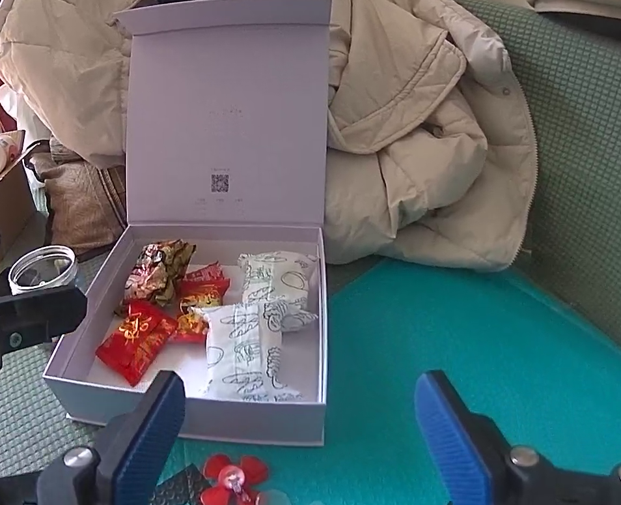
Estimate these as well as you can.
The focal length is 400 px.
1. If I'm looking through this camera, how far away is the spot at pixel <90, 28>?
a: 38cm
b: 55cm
a
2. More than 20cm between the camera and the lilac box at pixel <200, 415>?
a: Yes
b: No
a
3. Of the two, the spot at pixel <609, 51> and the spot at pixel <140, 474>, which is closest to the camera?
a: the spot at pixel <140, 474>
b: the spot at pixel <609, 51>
a
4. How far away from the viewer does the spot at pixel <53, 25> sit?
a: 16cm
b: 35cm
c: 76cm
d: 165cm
b
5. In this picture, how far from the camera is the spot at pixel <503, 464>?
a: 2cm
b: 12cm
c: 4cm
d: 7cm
d
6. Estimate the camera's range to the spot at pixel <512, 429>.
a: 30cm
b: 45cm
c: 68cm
a
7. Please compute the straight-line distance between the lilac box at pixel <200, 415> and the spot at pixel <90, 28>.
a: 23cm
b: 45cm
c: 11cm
b
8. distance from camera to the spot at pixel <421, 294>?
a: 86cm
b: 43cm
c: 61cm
b
